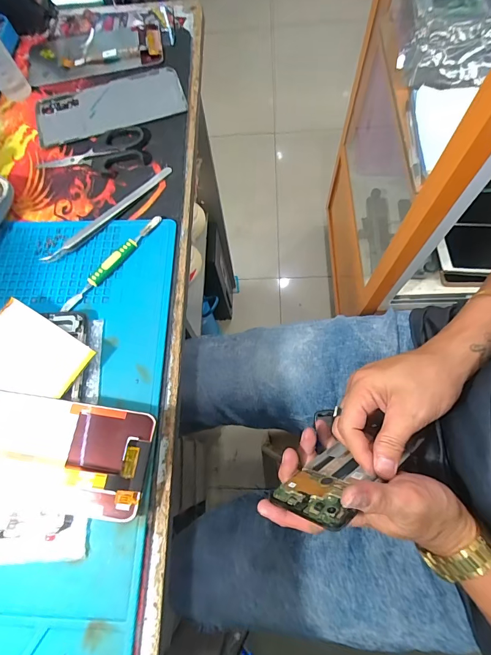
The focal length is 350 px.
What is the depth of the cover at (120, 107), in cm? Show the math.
Edge pixels: (36, 127), (182, 89)
True span across the view ≈ 16.6 cm
Span in the image = √((182 - 36)² + (127 - 89)²) = 151 px
Depth = focal length · true span / span in the image = 350 · 16.6 / 151 = 38.5 cm
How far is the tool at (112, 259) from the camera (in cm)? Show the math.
Edge pixels: (62, 311), (161, 217)
True span across the view ≈ 12.2 cm
Span in the image = √((161 - 62)² + (311 - 217)²) = 137 px
Depth = focal length · true span / span in the image = 350 · 12.2 / 137 = 31.2 cm
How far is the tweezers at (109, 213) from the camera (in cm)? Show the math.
Edge pixels: (48, 261), (171, 170)
True span across the view ≈ 14.5 cm
Span in the image = √((171 - 48)² + (261 - 170)²) = 153 px
Depth = focal length · true span / span in the image = 350 · 14.5 / 153 = 33.2 cm
